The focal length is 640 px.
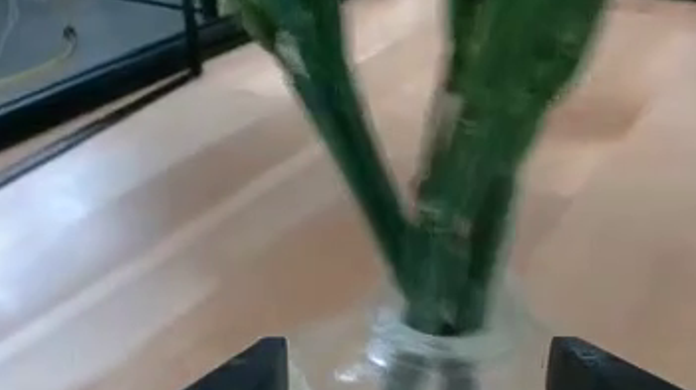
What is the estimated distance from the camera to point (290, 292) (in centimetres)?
25.4

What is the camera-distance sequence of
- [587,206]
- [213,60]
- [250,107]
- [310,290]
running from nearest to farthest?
[310,290] < [587,206] < [250,107] < [213,60]

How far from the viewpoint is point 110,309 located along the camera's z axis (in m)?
0.248

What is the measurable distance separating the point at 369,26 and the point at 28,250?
34.4 centimetres

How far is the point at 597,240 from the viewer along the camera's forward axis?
0.910 ft

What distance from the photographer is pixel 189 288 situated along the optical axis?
257 millimetres

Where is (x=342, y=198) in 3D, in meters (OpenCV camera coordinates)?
(-0.003, 0.003, 0.313)

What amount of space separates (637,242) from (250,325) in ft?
0.550

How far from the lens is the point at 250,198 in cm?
31.6

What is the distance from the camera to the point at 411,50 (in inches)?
19.41

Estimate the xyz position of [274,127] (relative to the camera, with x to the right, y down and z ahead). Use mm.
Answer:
(-43, -39, 384)

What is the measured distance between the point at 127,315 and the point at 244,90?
0.741 ft

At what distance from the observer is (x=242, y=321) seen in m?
0.240

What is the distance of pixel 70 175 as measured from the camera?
34.3 cm

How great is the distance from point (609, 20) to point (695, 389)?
401 mm

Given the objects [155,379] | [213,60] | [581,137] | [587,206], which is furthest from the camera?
[213,60]

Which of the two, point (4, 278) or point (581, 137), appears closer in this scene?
point (4, 278)

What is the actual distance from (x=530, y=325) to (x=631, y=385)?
153mm

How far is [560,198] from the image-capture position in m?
0.307

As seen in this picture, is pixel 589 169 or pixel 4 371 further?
pixel 589 169

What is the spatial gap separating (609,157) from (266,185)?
0.589 feet

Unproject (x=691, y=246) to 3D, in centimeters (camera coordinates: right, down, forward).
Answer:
(14.5, 2.2, 27.1)
